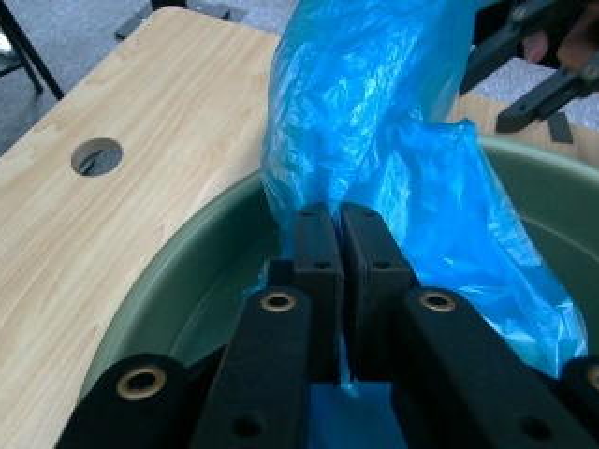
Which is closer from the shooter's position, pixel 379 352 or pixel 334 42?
pixel 379 352

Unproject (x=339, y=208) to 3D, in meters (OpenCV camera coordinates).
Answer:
(0.012, -0.005, 0.117)

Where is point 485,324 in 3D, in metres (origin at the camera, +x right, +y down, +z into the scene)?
(0.030, 0.016, 0.066)

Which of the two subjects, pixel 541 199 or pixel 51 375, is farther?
pixel 51 375

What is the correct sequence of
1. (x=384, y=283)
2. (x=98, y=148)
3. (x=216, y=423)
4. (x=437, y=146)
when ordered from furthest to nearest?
(x=98, y=148) > (x=437, y=146) > (x=384, y=283) > (x=216, y=423)

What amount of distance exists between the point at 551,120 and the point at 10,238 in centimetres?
54.2

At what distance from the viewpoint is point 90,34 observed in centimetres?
144.0

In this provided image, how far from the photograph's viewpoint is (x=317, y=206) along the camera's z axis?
117 mm

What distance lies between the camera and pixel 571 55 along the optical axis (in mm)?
263

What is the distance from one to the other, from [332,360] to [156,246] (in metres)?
0.299

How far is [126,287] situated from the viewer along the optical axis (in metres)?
0.330

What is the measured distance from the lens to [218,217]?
15.8cm

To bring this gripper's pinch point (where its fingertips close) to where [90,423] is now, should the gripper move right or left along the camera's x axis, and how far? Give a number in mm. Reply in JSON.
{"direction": "left", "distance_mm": 34}

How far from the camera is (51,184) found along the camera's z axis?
380 millimetres

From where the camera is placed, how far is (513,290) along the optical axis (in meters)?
0.099

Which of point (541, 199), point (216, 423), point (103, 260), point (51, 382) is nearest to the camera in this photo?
point (216, 423)

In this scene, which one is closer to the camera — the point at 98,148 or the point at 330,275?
the point at 330,275

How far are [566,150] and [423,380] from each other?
44.5cm

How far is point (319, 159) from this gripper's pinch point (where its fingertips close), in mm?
32

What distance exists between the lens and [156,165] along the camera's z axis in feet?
1.292

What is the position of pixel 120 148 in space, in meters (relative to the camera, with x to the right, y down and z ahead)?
(-0.179, -0.076, 0.405)

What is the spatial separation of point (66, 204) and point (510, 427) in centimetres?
40.3

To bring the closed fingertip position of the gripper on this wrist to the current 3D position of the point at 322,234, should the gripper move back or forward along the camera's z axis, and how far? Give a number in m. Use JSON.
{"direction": "back", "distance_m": 0.019}

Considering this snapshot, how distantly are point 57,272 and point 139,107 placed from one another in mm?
195

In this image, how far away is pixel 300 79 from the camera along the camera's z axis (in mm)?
142

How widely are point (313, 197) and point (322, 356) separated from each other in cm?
5.8

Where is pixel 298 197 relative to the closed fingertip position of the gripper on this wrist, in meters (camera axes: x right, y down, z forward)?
(-0.009, -0.016, 0.015)
